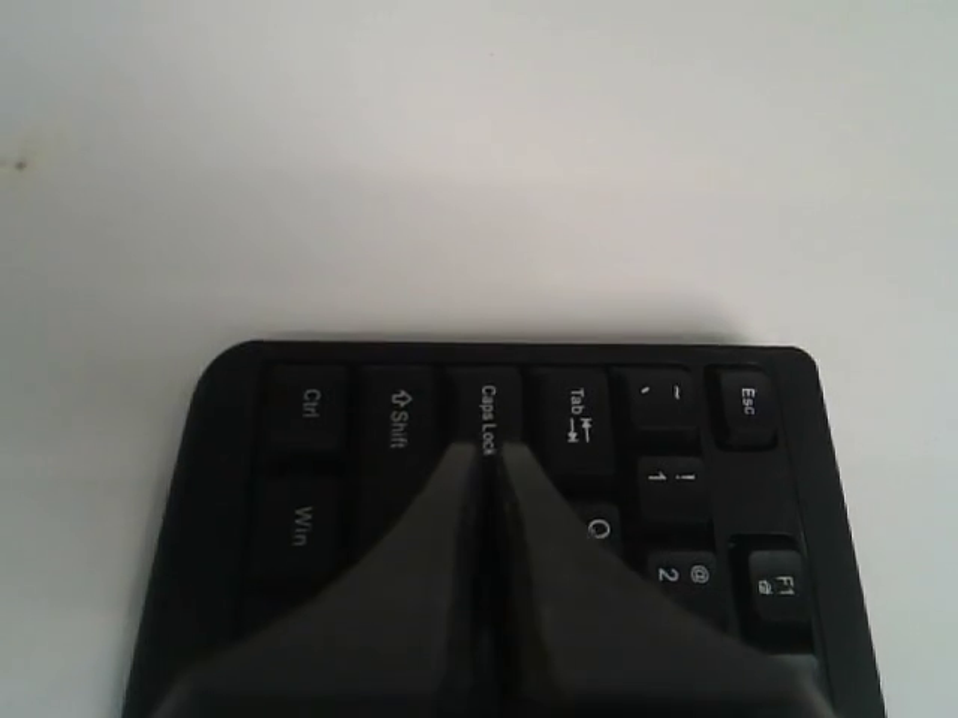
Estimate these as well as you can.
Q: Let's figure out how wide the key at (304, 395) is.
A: 1.6 centimetres
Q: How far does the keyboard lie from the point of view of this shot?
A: 15.6 centimetres
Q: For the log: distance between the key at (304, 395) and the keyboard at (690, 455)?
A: 8.2 centimetres
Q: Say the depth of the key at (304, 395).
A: 15.4 centimetres
